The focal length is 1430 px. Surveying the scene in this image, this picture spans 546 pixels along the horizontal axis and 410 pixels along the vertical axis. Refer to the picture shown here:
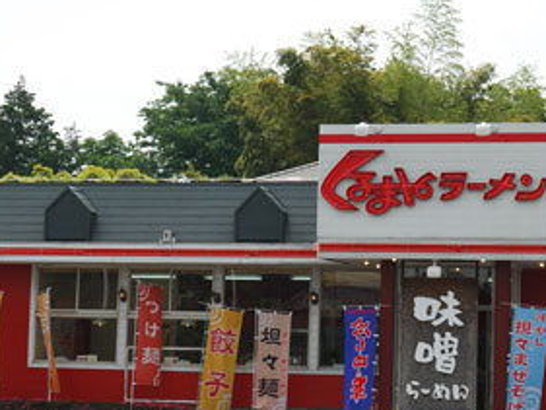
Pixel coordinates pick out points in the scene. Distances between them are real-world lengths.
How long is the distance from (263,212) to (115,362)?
3.84 m

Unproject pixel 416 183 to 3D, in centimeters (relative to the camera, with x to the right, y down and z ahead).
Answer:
(217, -32, 2154)

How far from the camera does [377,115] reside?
149ft

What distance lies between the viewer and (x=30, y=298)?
25.6m

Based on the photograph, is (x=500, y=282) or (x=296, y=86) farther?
(x=296, y=86)

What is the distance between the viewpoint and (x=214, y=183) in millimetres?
25579

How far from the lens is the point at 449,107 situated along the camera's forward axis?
155 ft

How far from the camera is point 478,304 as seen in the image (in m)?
22.5

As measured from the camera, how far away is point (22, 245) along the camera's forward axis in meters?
24.9

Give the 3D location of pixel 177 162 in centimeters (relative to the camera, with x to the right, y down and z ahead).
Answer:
(-408, -183, 6150)

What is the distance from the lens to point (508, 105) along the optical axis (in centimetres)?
4934

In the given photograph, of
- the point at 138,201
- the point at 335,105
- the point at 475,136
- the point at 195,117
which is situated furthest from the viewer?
the point at 195,117

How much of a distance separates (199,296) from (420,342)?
4.70 meters

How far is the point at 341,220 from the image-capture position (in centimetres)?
2190

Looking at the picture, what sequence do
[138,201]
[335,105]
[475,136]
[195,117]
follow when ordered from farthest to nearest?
1. [195,117]
2. [335,105]
3. [138,201]
4. [475,136]

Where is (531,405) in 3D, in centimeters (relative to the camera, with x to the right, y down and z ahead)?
(390, 302, 2140)

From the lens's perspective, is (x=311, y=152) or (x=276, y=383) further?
(x=311, y=152)

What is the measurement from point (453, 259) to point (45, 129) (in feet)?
148

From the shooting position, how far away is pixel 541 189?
2108cm

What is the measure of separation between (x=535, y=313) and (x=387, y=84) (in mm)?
25481

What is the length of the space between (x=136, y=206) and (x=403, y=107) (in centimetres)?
2184

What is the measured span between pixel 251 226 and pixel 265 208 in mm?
375

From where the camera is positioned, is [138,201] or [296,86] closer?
[138,201]
